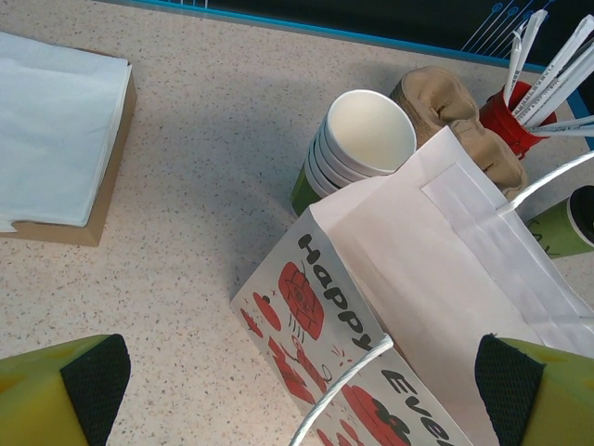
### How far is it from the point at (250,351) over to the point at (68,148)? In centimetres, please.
27.7 cm

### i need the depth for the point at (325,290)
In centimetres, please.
18.4 cm

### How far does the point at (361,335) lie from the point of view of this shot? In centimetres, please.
17.3 cm

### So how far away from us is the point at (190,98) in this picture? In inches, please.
19.1 in

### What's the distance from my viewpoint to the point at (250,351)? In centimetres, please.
38.7 cm

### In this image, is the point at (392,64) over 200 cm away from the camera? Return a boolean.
false

